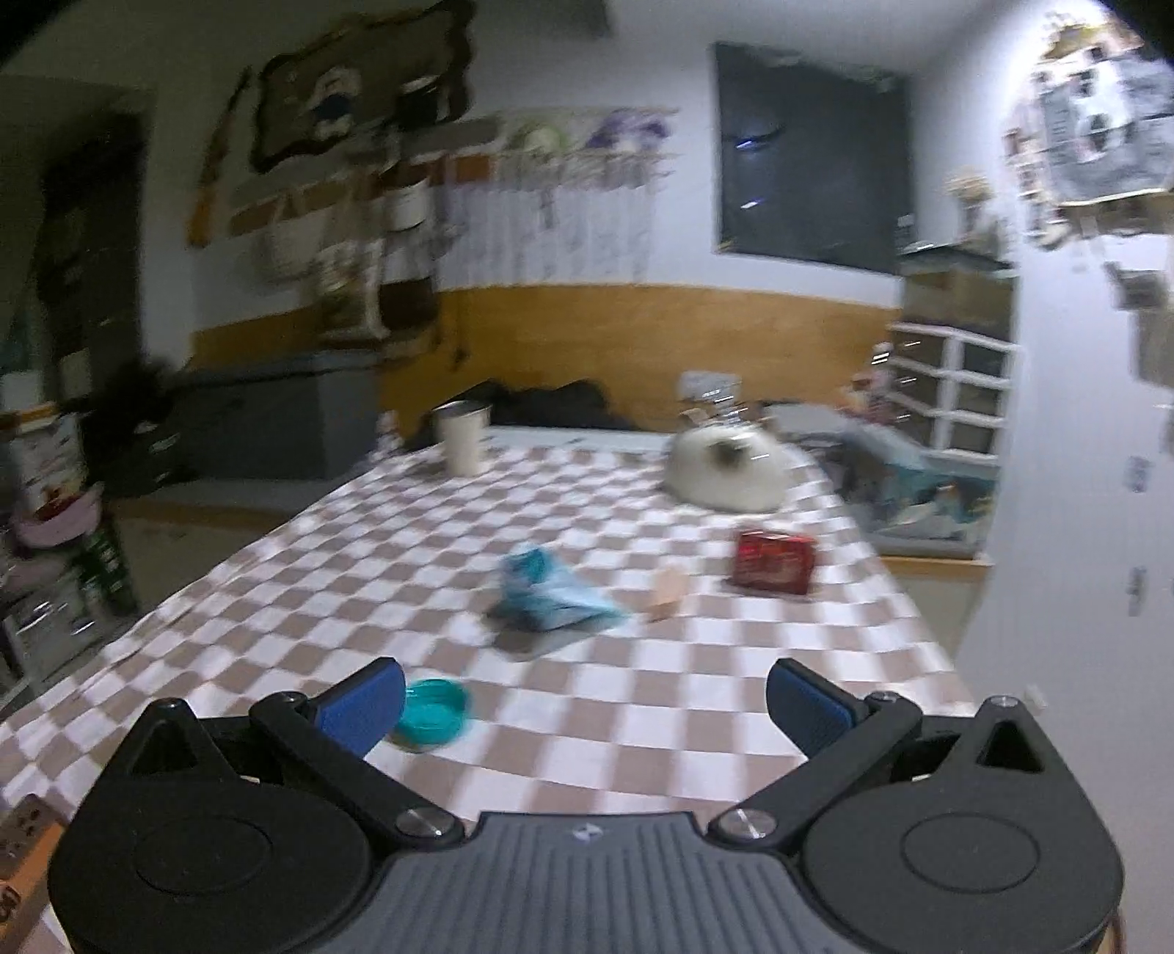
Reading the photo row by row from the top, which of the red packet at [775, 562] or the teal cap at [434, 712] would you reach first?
the red packet
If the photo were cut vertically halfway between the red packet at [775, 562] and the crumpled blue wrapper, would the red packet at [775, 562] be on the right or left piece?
right
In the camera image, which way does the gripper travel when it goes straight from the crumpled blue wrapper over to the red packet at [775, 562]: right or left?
right
